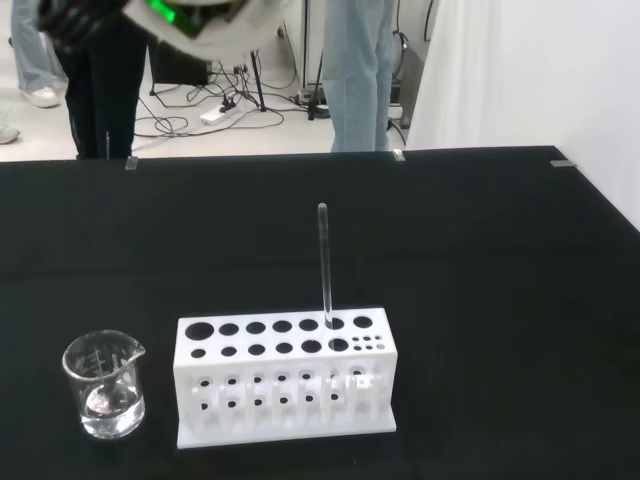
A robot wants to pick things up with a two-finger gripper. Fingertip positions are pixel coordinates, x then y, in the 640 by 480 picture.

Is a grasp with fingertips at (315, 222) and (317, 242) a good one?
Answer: Yes

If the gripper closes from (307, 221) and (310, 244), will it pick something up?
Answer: Yes

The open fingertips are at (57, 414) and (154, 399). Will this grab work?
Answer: No

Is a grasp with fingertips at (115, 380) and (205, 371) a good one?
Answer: No

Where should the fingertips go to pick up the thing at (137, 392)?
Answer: [[60, 385], [153, 358]]

